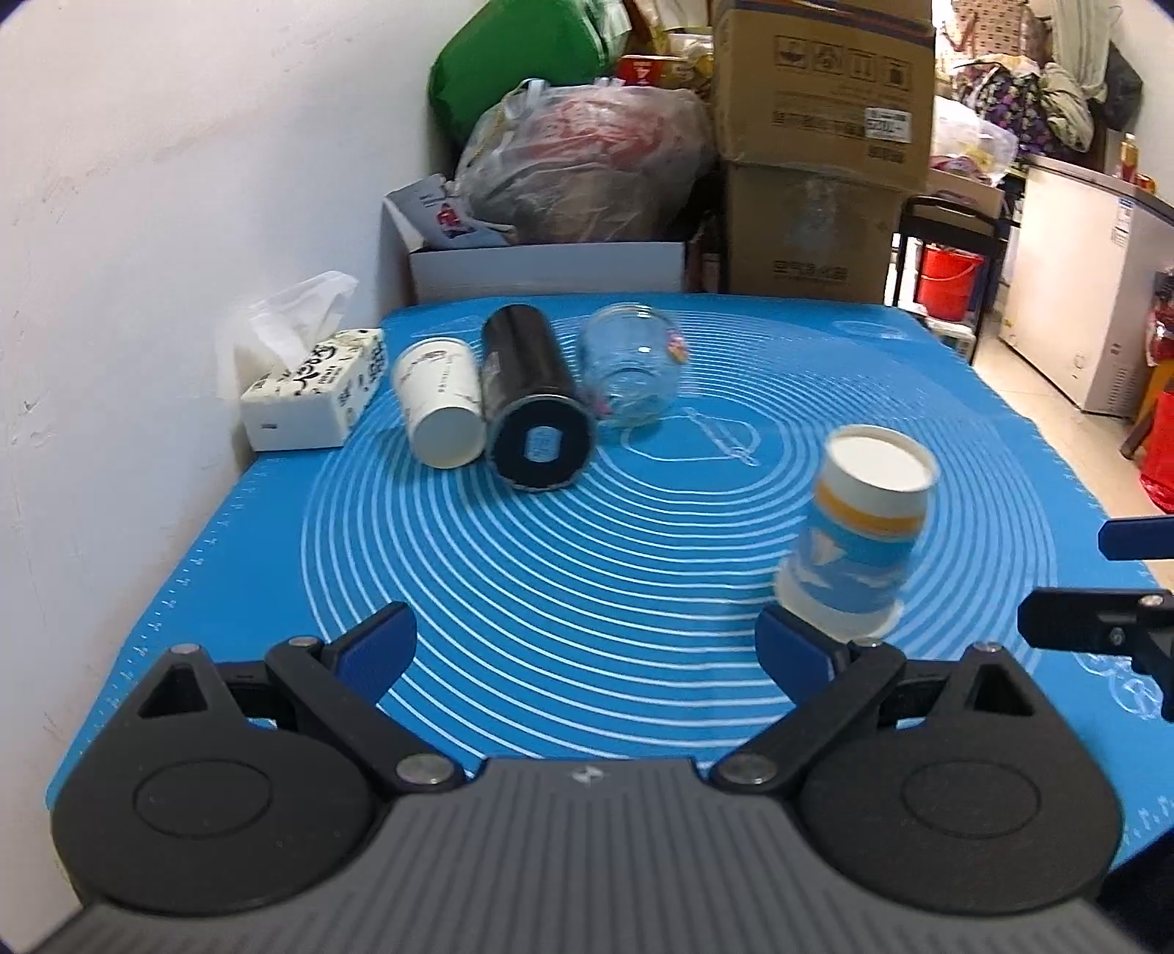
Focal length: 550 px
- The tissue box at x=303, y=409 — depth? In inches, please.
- Maybe 14.7 in.
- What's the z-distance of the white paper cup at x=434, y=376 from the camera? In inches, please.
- 14.0 in.
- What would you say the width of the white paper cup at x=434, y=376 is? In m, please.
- Just about 0.053 m.
